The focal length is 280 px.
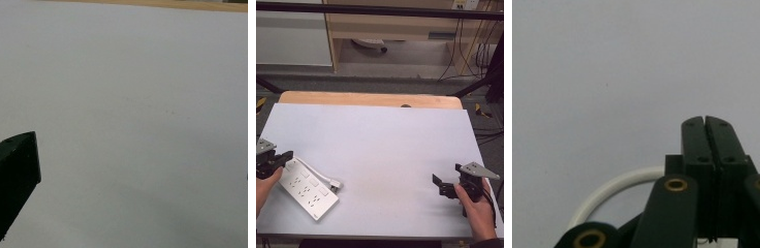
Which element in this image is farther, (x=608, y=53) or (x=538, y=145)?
(x=608, y=53)

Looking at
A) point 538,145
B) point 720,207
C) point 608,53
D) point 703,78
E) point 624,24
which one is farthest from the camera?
point 624,24

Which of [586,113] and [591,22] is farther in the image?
[591,22]

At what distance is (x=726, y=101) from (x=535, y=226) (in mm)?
146

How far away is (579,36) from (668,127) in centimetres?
12.5

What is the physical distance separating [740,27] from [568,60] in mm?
158

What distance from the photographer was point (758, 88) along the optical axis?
20.5 centimetres

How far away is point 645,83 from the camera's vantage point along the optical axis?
215mm

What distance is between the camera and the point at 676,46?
0.785 feet

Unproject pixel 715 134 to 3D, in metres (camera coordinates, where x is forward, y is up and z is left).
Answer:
(0.091, -0.004, -0.027)

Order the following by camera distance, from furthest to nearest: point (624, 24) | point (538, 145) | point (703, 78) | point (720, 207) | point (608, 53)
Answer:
1. point (624, 24)
2. point (608, 53)
3. point (703, 78)
4. point (538, 145)
5. point (720, 207)

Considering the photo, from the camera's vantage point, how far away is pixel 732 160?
7.8 cm

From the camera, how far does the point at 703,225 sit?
0.259ft

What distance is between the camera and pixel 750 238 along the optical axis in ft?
0.22

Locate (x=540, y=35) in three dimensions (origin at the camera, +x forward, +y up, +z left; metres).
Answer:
(0.258, 0.078, 0.082)

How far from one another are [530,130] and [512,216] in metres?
0.06

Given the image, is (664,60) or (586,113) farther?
(664,60)

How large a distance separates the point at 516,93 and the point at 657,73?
105 millimetres

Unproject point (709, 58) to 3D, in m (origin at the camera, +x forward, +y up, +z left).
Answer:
(0.228, 0.056, -0.062)

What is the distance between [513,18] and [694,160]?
258 millimetres

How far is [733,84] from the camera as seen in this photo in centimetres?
20.9

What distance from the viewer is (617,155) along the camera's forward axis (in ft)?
0.59

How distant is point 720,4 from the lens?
0.28 m
